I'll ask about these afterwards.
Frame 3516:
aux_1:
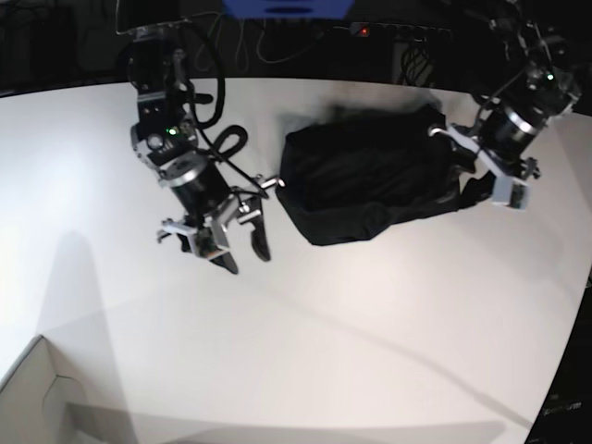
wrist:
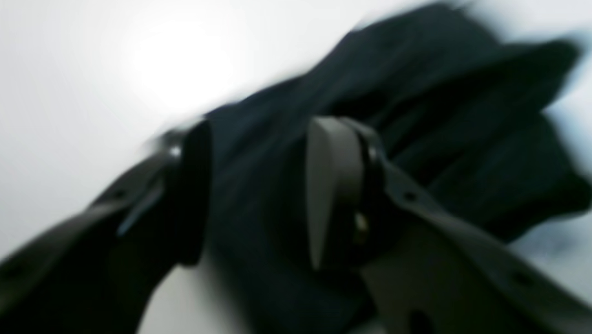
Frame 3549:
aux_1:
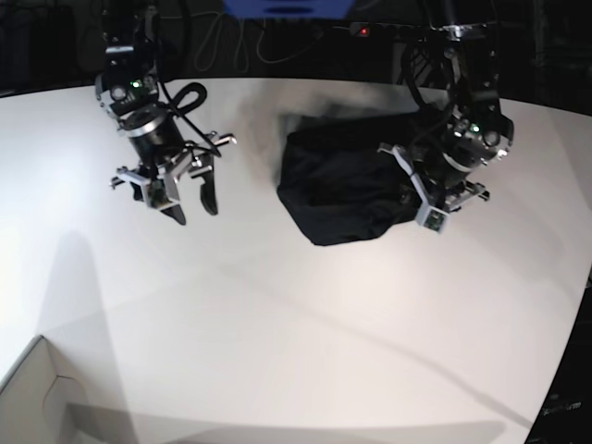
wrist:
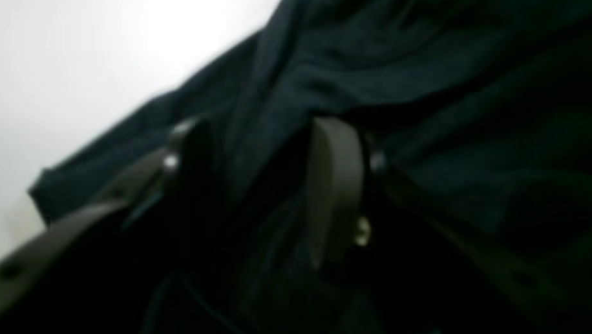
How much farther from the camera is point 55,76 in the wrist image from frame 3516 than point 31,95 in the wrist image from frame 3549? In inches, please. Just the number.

3.3

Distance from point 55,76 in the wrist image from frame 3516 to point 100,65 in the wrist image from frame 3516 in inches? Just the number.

1.2

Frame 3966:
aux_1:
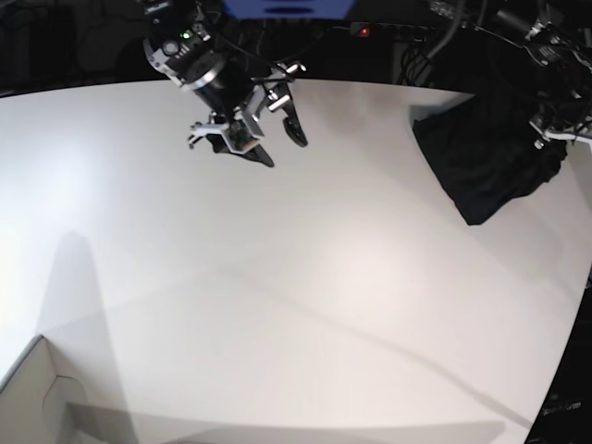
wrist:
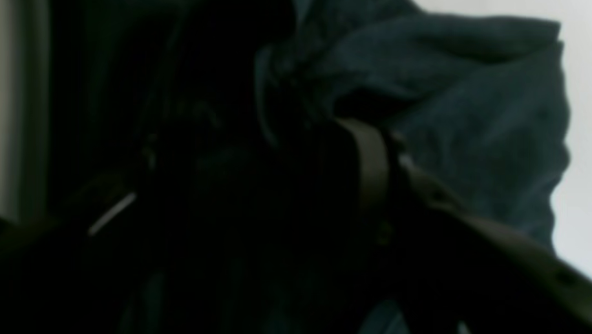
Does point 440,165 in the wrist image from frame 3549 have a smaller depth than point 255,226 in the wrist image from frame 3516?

Yep

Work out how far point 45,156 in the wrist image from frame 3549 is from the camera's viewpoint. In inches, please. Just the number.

5.5

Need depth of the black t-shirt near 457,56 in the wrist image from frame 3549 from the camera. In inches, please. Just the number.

5.2

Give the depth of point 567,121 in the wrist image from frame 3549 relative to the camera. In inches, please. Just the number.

5.4

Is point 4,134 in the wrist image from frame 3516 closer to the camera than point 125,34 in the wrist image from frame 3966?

Nope

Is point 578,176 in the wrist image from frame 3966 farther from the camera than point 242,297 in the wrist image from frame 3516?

Yep

